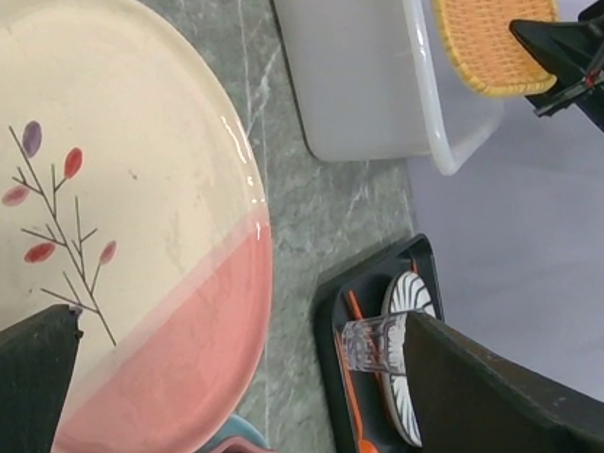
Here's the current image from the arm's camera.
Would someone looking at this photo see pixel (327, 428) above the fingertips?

No.

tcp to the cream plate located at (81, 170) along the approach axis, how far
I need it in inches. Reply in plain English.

3.5 in from the fingertips.

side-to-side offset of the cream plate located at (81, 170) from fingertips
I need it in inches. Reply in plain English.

It's 2.7 in left.

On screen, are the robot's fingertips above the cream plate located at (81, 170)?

No.

